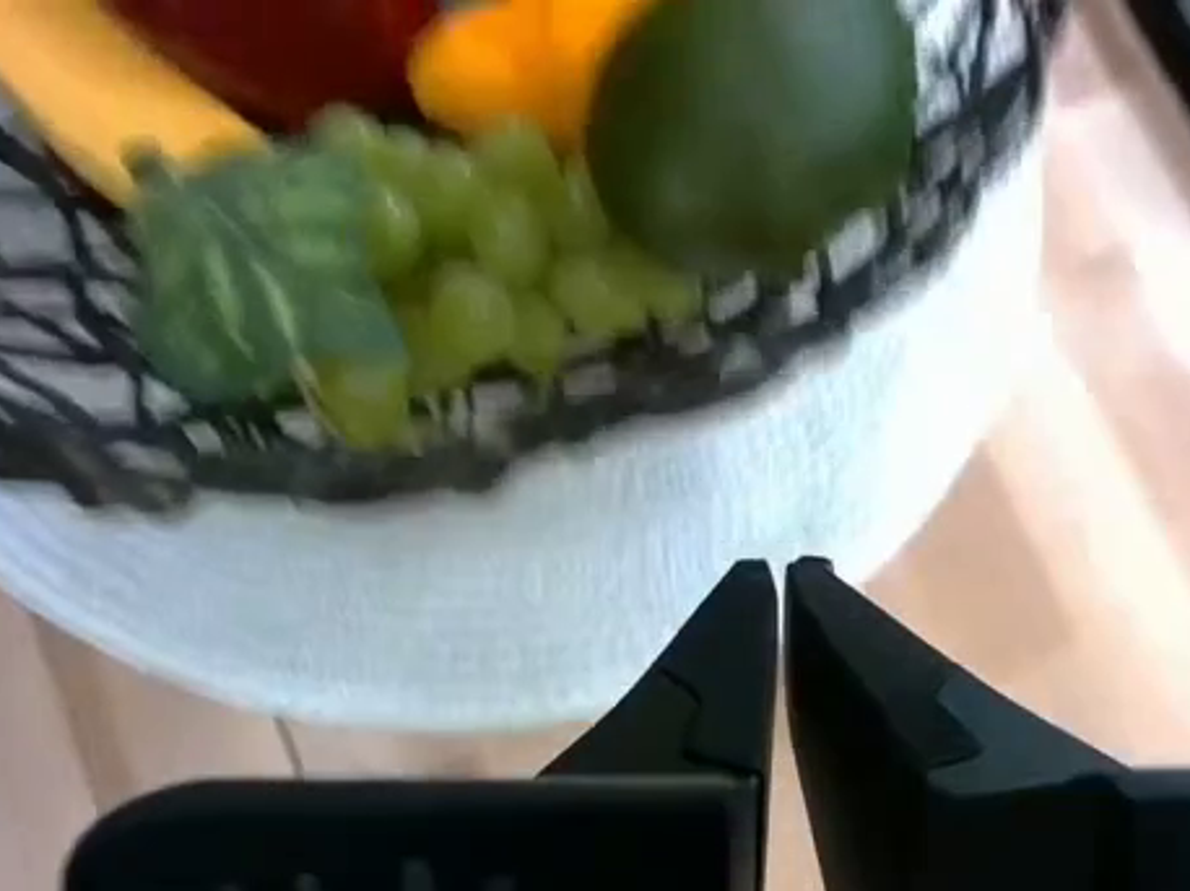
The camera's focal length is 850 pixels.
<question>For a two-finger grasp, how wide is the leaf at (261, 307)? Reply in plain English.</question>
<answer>Best guess: 42 mm.</answer>
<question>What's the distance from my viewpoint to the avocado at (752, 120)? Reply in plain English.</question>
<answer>It's 160 mm away.</answer>
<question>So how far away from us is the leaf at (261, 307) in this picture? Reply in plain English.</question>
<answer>Around 156 mm.</answer>
